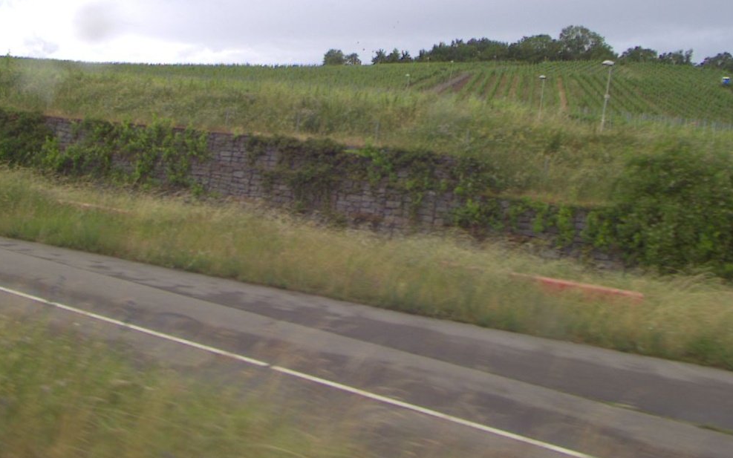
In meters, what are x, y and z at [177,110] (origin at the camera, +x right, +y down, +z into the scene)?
(-7.13, -4.30, 27.02)

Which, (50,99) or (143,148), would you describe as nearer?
(143,148)

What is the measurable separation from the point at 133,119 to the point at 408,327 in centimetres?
1779

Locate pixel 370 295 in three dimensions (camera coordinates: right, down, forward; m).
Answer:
(0.06, 1.04, 12.09)

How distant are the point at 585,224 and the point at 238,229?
903cm

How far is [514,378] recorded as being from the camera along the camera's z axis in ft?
27.2

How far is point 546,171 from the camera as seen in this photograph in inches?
834

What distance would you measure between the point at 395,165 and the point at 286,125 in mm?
5660

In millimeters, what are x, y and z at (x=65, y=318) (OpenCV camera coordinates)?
(-3358, 967, 7958)

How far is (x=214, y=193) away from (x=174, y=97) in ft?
25.2

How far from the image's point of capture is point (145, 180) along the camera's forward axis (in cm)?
2390

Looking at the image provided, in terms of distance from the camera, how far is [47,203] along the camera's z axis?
16.5 m

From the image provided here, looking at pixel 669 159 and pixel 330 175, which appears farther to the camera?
pixel 330 175

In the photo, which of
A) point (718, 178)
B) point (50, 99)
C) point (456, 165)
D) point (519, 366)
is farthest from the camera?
point (50, 99)

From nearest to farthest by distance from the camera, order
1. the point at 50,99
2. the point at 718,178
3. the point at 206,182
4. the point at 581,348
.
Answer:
1. the point at 581,348
2. the point at 718,178
3. the point at 206,182
4. the point at 50,99

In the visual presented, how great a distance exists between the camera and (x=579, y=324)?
1158 cm

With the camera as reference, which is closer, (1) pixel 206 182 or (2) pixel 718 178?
(2) pixel 718 178

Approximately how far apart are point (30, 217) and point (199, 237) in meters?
3.35

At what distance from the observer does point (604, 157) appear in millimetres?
22431

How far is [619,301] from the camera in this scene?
1272 centimetres

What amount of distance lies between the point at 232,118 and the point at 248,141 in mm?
3300

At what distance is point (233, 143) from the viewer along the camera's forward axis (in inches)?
925

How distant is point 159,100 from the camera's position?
92.3ft
